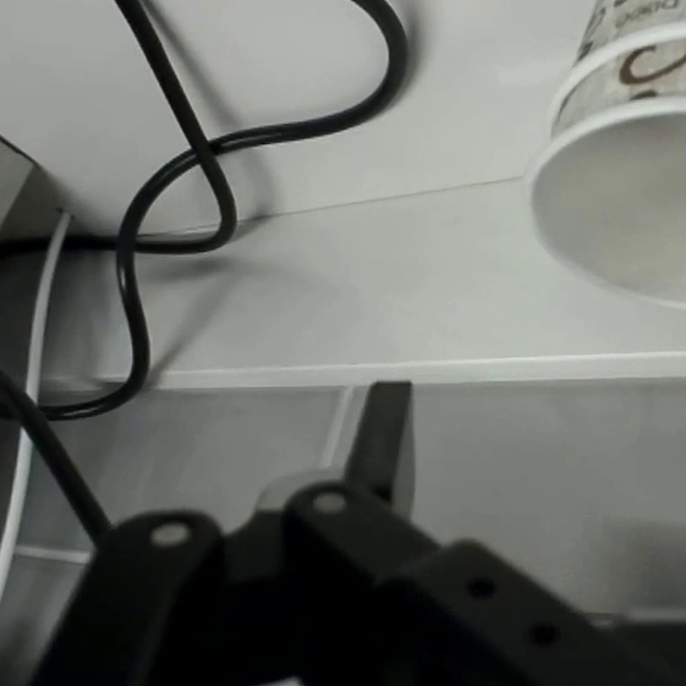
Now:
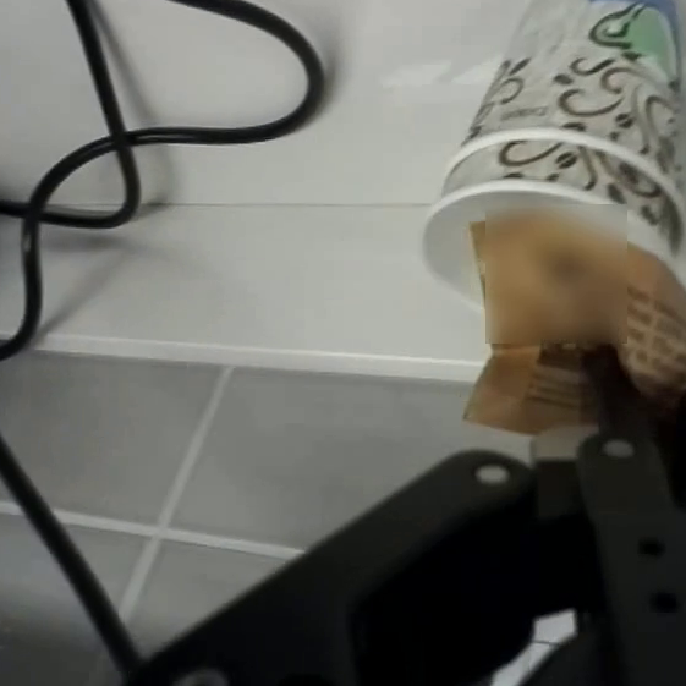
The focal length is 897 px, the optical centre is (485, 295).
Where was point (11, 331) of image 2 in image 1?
[125, 374]
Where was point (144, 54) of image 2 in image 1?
[213, 48]
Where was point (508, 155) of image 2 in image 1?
[632, 70]
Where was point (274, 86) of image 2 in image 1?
[356, 58]
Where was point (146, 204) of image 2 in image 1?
[247, 219]
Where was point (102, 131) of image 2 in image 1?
[183, 145]
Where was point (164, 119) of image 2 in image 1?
[246, 120]
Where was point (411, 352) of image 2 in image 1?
[550, 350]
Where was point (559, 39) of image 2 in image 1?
out of view
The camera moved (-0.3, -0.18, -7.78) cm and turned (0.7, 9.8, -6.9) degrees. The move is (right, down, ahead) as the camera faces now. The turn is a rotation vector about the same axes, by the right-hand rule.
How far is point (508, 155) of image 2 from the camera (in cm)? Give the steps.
In image 1: (632, 70)
Lens distortion: small
Corrected for the turn = (632, 70) rotated by (-0.7, -9.8, 6.9) degrees = (502, 95)
Parallax in y = 95 - 155 = -60 px
Pixels from centre = 95 - 295 = -200 px
Depth = (focal length × move down - pixels from centre × move ahead) / parallax = (897 × (-0.18) - (-200) × (-7.78)) / (-60) = (-161.46 - 1556) / (-60) = -1717.46 / (-60) = 28.6 cm
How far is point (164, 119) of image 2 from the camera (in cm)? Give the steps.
In image 1: (246, 120)
Lens distortion: small
Corrected for the turn = (246, 120) rotated by (-0.7, -9.8, 6.9) degrees = (98, 82)
Parallax in x = 98 - 164 = -66 px
Pixels from centre = 98 - 485 = -387 px
Depth = (focal length × move right - pixels from centre × move ahead) / parallax = (897 × (-0.3) - (-387) × (-7.78)) / (-66) = (-269.1 - 3010.86) / (-66) = -3279.96 / (-66) = 49.7 cm
